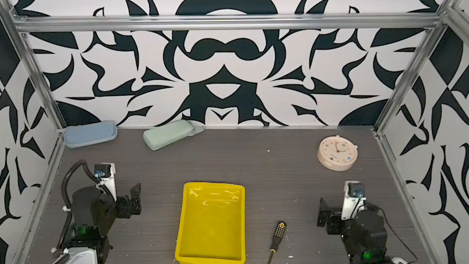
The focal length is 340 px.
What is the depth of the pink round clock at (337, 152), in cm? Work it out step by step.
Endpoints: (319, 143), (355, 162)
True size ≈ 12.9 cm
Size in the image = √((355 − 319)² + (162 − 143)²) = 41 px
Distance = focal length × true size ÷ size in the image = 340 × 12.9 ÷ 41 = 107.0 cm
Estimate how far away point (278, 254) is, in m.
0.93
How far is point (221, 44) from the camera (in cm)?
102.9
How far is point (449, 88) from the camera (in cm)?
93.8
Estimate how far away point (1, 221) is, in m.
0.93
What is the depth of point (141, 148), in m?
1.17
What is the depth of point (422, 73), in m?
1.05
